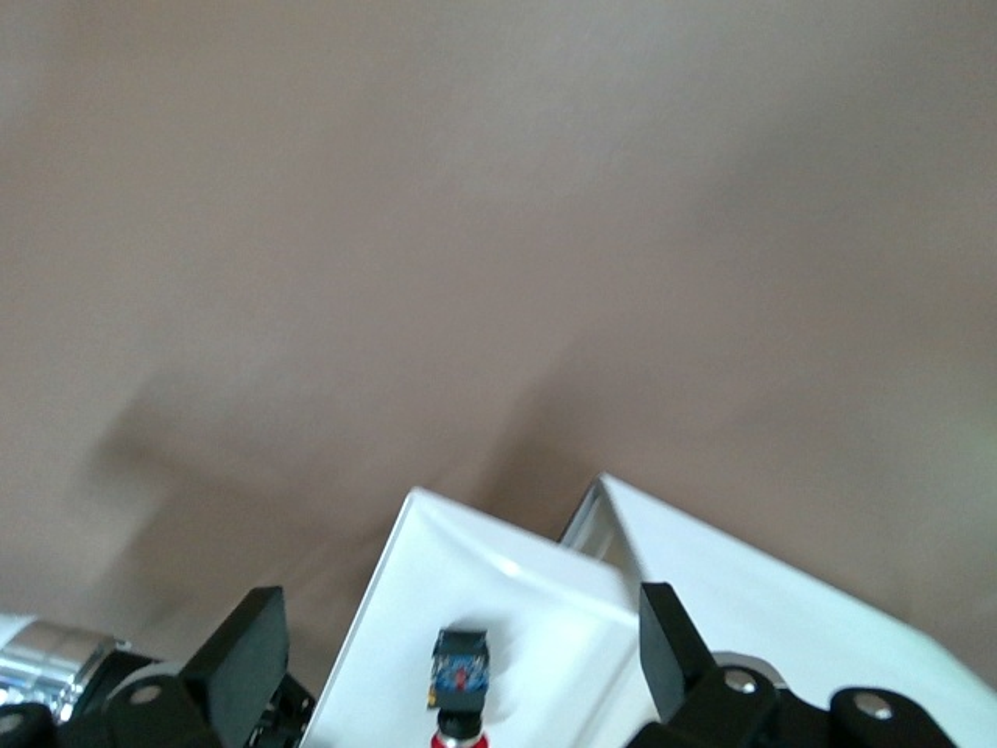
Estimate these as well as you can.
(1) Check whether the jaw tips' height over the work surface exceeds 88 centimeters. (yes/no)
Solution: no
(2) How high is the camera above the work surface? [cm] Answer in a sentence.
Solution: It's 51.4 centimeters up.
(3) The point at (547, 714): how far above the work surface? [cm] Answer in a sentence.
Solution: It's 15.2 centimeters up.
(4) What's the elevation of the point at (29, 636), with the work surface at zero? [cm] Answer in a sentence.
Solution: It's 15.6 centimeters up.
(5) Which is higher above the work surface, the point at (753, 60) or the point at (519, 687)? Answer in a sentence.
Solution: It's the point at (519, 687).
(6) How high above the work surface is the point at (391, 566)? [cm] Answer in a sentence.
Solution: It's 15.3 centimeters up.
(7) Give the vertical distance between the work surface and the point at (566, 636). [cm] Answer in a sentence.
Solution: Its height is 15.1 centimeters.
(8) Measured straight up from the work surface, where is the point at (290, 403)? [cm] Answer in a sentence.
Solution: Its height is 0.0 centimeters.
